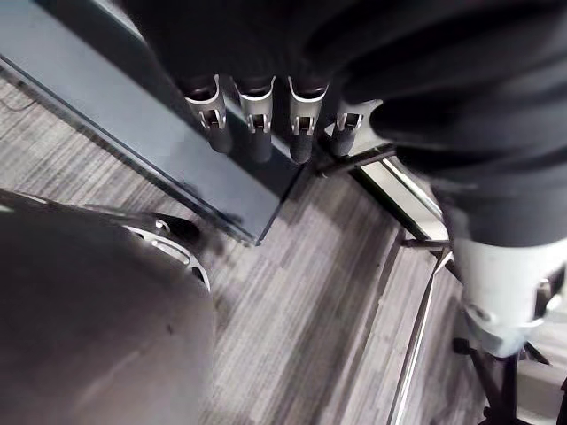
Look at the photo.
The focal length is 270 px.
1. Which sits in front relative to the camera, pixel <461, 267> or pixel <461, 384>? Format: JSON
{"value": "pixel <461, 267>"}
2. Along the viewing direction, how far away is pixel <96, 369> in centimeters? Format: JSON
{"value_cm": 9.7}
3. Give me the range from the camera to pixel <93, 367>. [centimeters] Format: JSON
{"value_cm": 9.7}
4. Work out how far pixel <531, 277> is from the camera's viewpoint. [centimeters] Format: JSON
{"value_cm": 8.1}
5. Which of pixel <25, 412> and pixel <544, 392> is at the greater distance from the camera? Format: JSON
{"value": "pixel <544, 392>"}
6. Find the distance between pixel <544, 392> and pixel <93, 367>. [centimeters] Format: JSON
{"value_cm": 155.4}
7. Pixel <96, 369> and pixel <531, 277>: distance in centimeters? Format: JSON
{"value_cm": 14.8}
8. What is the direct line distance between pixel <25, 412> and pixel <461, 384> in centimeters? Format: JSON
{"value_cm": 129.3}
